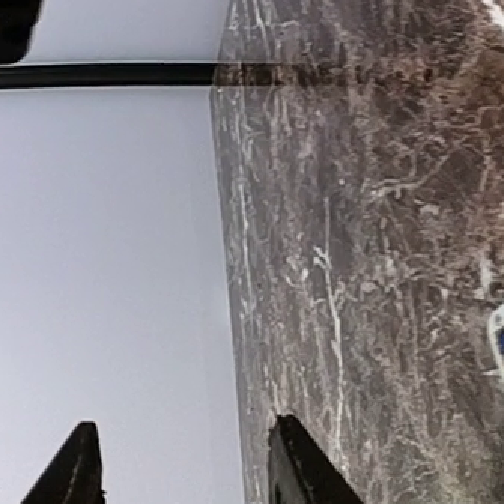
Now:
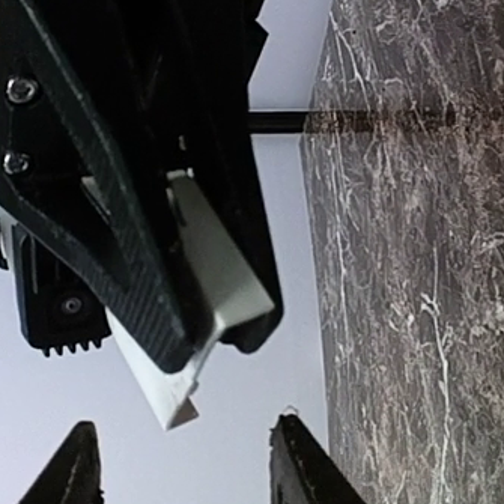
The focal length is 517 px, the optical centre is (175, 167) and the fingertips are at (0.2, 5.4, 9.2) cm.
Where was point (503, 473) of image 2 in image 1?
[395, 443]
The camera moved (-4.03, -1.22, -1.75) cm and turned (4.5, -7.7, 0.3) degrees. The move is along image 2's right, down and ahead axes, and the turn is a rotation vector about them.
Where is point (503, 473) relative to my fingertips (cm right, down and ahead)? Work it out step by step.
In image 1: (395, 443)
Lens distortion: too large to triangulate
Depth by eye: about 21.2 cm
Right of the camera: about 18.3 cm
Down from the camera: about 17.0 cm
From the fingertips = (right, down, depth) - fingertips = (18.3, 17.0, 21.2) - (0.2, 5.4, 9.2) = (18.1, 11.6, 12.0) cm
If I closed now, would that point be between the fingertips? no
